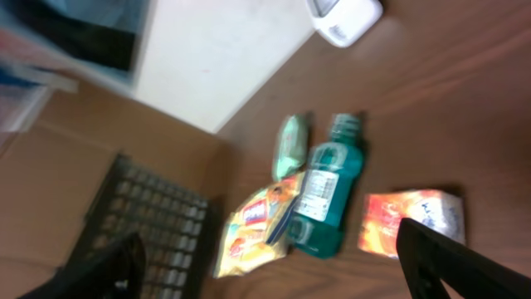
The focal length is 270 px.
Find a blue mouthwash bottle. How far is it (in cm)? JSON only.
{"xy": [336, 159], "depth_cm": 30.8}
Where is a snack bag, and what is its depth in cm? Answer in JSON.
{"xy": [253, 244], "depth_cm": 38.5}
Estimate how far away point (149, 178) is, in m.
0.590
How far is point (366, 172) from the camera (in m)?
0.308
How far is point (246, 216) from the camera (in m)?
0.435
